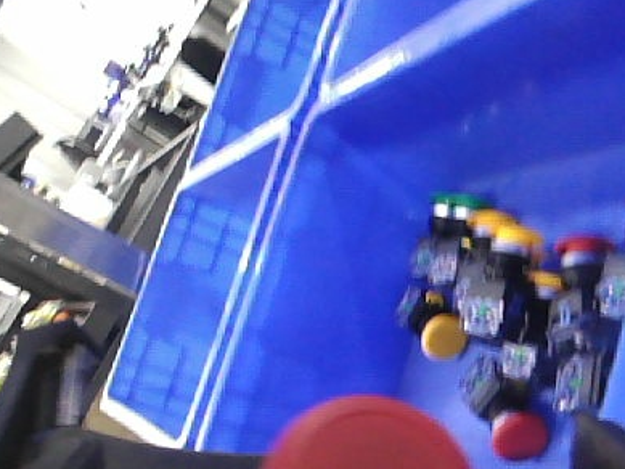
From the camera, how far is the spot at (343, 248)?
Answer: 0.679 meters.
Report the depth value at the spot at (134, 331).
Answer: 1.054 meters.
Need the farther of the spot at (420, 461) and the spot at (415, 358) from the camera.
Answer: The spot at (415, 358).
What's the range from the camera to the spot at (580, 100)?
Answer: 0.509 meters.
